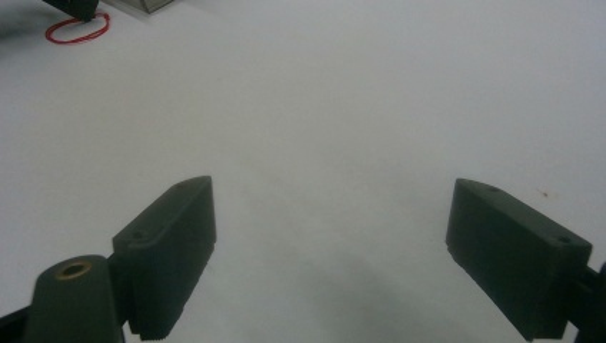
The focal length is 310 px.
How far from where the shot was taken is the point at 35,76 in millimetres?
270

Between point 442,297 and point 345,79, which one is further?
point 345,79

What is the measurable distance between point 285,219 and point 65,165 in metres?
0.160

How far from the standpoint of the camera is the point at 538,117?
0.706 ft

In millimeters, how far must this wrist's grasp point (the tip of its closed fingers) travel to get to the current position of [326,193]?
77

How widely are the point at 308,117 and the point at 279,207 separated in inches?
2.95

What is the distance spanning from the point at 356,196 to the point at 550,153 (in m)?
0.130

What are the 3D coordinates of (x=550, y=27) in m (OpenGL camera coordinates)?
(0.223, 0.129, -0.277)

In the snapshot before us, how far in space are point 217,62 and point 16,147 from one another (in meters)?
0.161

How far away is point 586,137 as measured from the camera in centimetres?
20.3

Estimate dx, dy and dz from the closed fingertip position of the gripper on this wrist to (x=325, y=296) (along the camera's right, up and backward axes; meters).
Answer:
(0.002, -0.056, -0.042)

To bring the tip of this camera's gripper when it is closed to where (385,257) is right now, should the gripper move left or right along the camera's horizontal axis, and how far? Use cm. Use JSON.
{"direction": "right", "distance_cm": 3.5}

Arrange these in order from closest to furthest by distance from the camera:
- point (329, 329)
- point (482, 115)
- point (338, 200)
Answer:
1. point (329, 329)
2. point (338, 200)
3. point (482, 115)

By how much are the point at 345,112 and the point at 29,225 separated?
21.4cm

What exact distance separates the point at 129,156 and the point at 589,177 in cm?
29.4

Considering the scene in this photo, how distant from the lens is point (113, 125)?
0.231m

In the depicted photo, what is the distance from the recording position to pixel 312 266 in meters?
0.164

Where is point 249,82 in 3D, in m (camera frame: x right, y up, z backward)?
(-0.043, 0.072, -0.251)

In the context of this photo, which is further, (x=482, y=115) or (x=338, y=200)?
(x=482, y=115)

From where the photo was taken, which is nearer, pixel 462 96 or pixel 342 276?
pixel 342 276

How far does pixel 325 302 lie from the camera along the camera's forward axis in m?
0.153

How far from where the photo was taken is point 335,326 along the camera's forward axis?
147 mm

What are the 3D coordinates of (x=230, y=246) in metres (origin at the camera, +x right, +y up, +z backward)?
(-0.040, -0.042, -0.172)

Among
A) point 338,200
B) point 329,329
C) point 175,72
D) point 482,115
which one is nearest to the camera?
point 329,329

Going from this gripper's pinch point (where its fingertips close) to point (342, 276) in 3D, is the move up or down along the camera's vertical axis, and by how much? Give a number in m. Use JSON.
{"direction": "down", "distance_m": 0.048}

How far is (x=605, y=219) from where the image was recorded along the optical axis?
6.69 inches

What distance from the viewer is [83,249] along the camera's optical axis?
17.6 cm
